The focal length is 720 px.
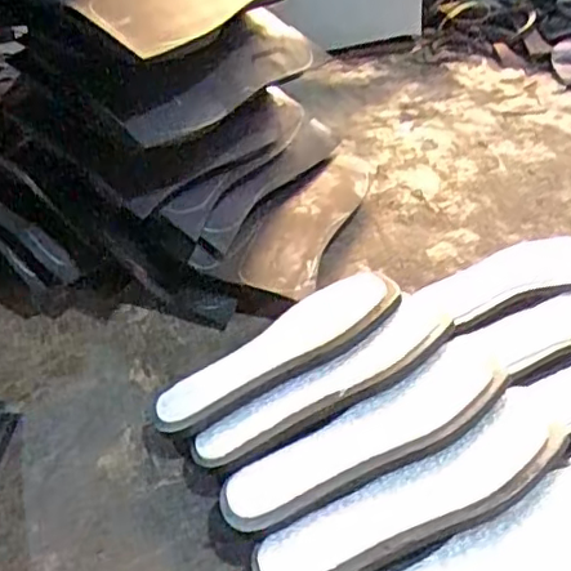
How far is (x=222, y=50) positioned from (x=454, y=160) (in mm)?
358

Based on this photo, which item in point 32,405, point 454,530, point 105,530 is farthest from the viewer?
point 32,405

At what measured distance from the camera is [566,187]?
0.866 meters

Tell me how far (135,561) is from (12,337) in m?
0.286

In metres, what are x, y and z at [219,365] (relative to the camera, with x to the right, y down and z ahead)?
(-0.055, 0.067, 0.604)

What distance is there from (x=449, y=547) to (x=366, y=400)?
5.02 inches

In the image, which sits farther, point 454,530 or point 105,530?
point 105,530

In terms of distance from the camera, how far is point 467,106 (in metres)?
1.049

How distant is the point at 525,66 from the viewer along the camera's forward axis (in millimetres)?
1146

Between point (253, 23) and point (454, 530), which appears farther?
point (253, 23)

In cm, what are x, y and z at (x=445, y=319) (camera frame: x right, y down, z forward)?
(13.4, 2.8, 60.1)

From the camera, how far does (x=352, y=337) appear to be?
0.586 metres

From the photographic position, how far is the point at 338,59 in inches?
44.81

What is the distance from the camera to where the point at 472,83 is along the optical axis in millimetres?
1118

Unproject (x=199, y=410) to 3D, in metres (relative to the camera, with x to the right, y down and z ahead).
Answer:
(-0.069, 0.101, 0.582)

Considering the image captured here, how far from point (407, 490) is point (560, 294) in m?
0.256

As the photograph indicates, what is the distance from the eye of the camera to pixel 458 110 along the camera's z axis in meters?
1.037

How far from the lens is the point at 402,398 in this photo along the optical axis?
0.544m

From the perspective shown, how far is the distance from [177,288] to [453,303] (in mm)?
290

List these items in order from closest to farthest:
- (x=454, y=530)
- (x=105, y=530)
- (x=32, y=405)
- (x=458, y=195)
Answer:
(x=454, y=530), (x=105, y=530), (x=32, y=405), (x=458, y=195)

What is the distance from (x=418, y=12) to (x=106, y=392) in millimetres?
832

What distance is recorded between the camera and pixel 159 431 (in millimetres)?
581
